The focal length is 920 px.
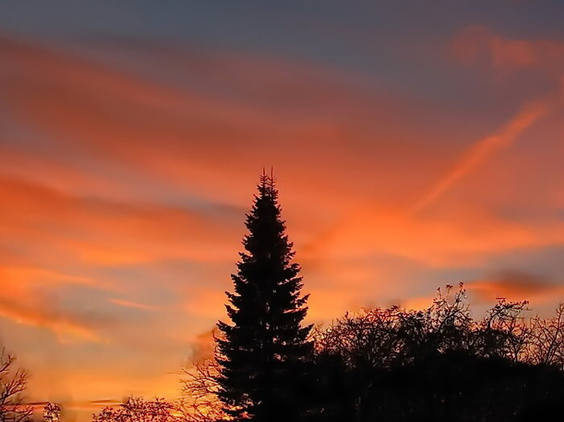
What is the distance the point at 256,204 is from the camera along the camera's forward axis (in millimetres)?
66928

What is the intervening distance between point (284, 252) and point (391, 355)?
57.5 feet

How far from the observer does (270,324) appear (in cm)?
6212

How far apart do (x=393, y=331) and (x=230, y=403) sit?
1606 cm

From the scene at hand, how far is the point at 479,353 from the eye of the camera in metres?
45.8

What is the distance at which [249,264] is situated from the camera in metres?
64.2

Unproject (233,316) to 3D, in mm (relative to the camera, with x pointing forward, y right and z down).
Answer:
(62882, -3272, 7203)

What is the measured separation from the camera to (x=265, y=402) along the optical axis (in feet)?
192

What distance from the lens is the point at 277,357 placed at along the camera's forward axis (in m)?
61.4

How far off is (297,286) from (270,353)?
5.40 metres

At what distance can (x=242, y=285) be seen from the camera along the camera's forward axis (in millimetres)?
63705

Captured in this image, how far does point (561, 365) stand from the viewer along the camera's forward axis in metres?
50.5

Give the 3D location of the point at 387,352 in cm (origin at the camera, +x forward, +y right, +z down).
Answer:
(4943, 565, 758)

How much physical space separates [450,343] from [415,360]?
2.30 m

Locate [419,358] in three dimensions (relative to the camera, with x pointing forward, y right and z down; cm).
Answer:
(4690, 694, 748)

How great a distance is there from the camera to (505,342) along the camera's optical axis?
4663 cm
